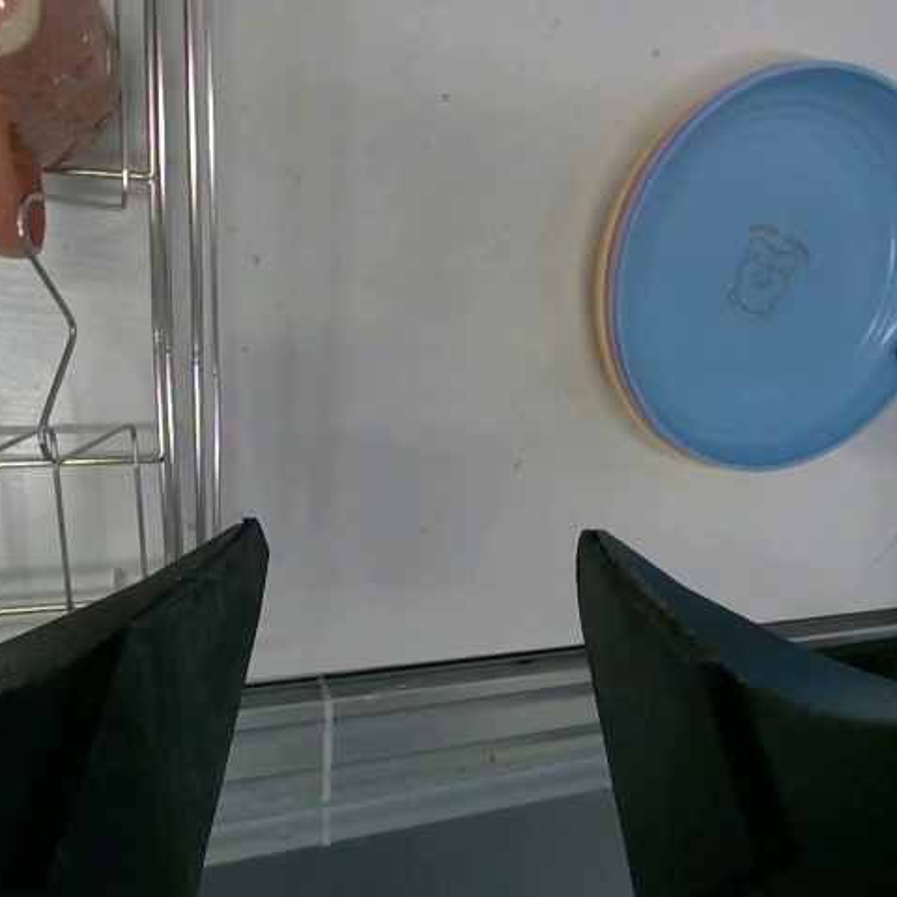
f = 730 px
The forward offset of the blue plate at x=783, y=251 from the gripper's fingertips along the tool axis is 25 cm.
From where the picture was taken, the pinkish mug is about 18 cm away.
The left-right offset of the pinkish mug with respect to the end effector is 11 cm to the left.
